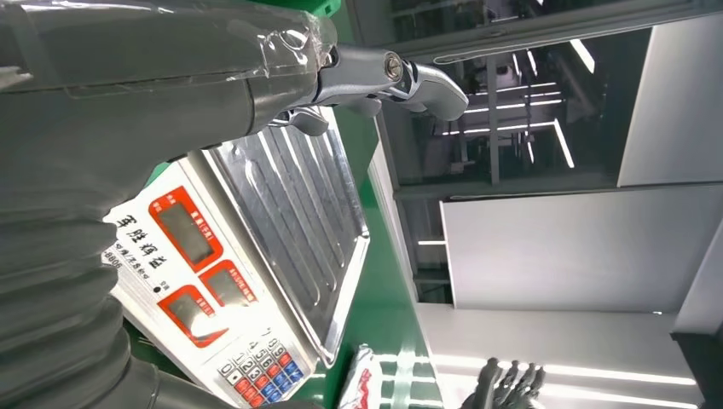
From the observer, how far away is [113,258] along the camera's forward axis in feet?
0.780
